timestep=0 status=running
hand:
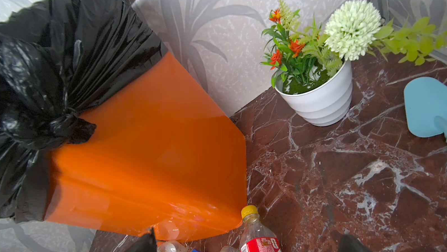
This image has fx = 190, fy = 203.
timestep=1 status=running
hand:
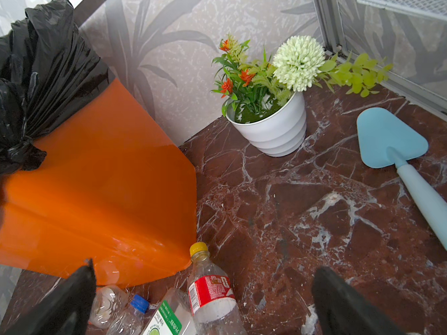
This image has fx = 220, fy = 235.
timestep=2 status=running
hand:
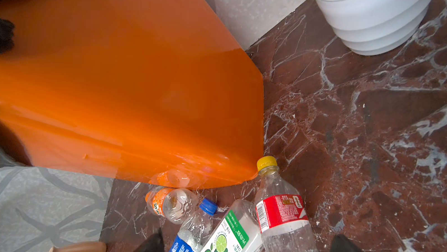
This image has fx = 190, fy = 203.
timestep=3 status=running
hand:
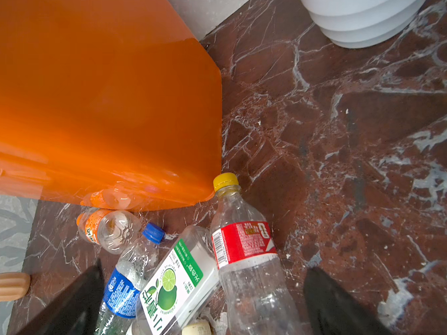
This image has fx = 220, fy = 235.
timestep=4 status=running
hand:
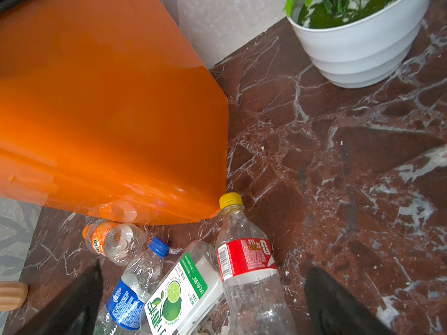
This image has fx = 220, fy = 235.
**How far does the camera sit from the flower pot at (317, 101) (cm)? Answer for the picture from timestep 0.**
30.5

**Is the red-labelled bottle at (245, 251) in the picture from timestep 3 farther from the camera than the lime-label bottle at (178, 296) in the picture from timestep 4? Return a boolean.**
False

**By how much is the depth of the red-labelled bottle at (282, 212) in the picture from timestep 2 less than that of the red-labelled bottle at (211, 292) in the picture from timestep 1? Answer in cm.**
7.7

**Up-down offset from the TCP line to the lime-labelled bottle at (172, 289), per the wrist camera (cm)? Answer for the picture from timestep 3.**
16.7 down

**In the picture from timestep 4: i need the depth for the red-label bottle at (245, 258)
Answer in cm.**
23.1

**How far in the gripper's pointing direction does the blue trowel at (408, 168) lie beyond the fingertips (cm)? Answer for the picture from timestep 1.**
17.8

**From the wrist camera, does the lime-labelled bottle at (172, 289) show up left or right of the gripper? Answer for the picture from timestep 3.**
left

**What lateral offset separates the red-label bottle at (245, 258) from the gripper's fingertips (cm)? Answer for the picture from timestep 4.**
4.9 to the right

